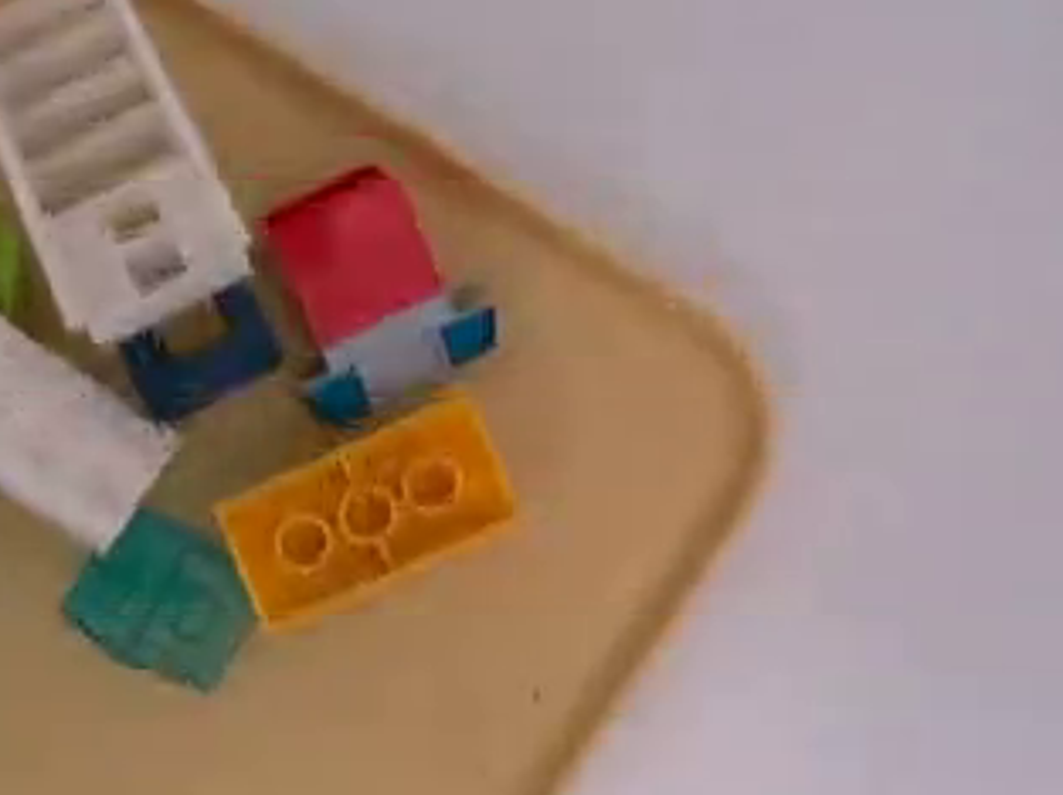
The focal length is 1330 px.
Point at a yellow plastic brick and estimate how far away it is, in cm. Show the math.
Pixel: (416, 490)
Endpoints: (243, 574), (494, 455)
Size in the image = √((494 − 243)² + (574 − 455)²) = 278 px
True size ≈ 6.3 cm
Distance = focal length × true size / size in the image = 1330 × 6.3 / 278 = 30.1 cm
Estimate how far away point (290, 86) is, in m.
0.325
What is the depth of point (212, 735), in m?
0.326
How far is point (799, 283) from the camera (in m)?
0.322
